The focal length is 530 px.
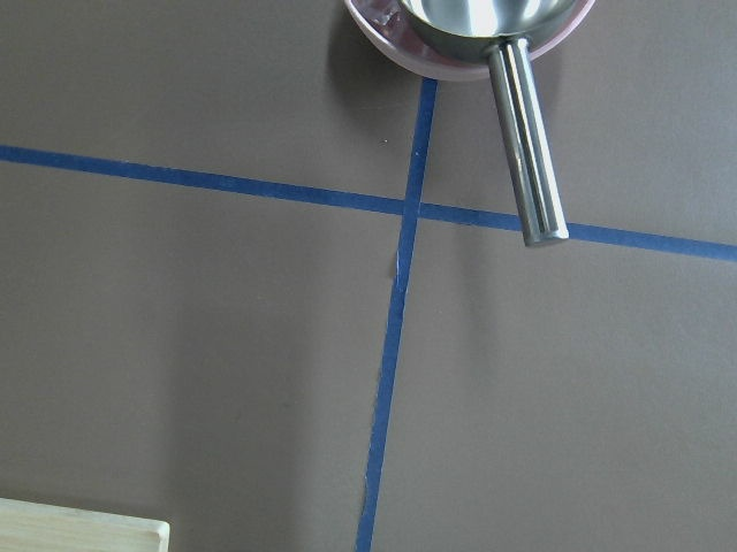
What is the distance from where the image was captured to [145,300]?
0.352 meters

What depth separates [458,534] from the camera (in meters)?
0.353

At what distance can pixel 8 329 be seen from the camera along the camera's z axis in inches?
13.84

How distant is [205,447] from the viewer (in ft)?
1.156

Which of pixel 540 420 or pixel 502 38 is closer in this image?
pixel 502 38

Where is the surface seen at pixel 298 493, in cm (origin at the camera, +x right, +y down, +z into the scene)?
(-4.7, 14.6, 35.3)

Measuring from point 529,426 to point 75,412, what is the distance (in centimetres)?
30.0

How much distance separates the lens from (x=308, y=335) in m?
0.352

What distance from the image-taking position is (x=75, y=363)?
0.352 m

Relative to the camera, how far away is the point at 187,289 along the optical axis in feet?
1.153

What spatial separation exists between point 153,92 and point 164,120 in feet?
0.064

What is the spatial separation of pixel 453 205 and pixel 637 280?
13.2 cm

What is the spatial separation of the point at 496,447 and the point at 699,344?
0.496 feet

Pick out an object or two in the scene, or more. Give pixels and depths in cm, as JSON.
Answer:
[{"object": "metal ladle", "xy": [495, 23], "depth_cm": 26.0}]

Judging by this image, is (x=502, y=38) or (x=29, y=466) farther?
(x=29, y=466)

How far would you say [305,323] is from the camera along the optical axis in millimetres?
352

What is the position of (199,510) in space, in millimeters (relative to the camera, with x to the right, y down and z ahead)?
(-113, 156, 353)
